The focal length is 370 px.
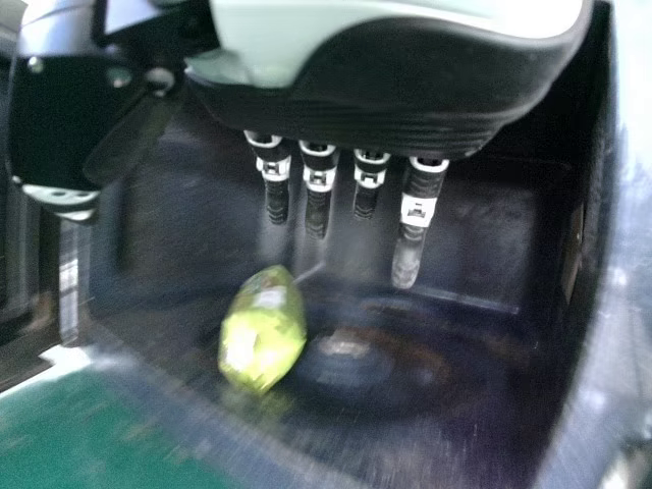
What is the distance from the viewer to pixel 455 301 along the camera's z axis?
42.7 cm

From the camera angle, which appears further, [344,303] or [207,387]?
[344,303]

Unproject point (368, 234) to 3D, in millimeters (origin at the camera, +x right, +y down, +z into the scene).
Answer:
(34, 17, 468)

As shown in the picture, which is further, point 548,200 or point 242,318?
point 548,200

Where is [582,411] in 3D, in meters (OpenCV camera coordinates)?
(0.076, 0.060, 0.092)

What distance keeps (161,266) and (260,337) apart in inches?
5.00

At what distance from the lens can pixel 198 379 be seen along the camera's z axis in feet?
0.676

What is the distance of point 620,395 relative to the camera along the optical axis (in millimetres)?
86

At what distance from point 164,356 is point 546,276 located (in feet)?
1.245

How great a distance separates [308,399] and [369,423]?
0.137 ft

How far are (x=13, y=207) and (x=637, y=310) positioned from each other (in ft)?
1.030

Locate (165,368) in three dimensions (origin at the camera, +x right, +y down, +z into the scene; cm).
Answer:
(-11.2, 9.4, 21.0)

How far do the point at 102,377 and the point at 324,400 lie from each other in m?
0.164

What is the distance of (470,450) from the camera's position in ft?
0.549

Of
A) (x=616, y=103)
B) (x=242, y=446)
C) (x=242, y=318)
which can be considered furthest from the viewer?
(x=242, y=318)

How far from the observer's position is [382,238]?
46.0cm

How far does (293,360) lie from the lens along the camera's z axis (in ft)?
0.803

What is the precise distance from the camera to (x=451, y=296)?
431 mm

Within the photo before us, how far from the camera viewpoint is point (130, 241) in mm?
268

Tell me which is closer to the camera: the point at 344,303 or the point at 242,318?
the point at 242,318

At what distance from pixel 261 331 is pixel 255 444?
82mm

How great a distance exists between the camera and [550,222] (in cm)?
37.4

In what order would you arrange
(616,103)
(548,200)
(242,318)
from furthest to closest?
(548,200), (242,318), (616,103)
